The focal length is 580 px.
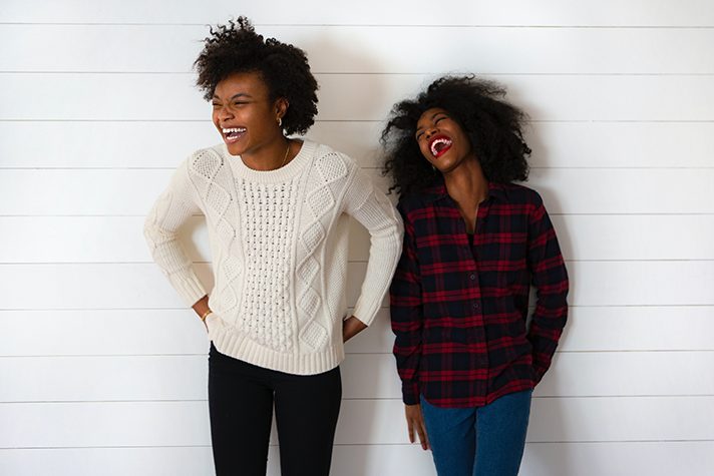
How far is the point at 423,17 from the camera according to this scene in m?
1.44

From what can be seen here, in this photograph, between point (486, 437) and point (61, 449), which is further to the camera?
point (61, 449)

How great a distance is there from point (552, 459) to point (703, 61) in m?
1.12

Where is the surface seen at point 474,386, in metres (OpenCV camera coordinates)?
(0.26, 0.33, 1.29)

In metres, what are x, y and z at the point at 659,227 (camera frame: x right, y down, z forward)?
(0.79, -0.03, 1.53)

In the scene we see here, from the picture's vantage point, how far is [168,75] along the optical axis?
145cm

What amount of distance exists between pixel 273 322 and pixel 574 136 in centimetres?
89

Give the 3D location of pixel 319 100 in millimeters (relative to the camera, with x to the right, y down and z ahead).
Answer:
(-95, -345, 1463)

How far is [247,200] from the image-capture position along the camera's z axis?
1.25m

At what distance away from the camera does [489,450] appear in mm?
1273

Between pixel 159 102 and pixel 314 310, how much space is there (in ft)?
2.17

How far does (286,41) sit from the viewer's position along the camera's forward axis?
4.71 feet

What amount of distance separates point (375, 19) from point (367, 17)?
0.07 feet

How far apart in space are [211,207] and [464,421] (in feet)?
2.45

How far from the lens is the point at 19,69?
1.44 m

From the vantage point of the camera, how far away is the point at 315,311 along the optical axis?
128cm

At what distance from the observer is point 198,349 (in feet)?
5.01

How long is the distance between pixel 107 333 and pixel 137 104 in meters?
0.59

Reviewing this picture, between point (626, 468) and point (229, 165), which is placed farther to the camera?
point (626, 468)

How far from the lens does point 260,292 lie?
1.25 m
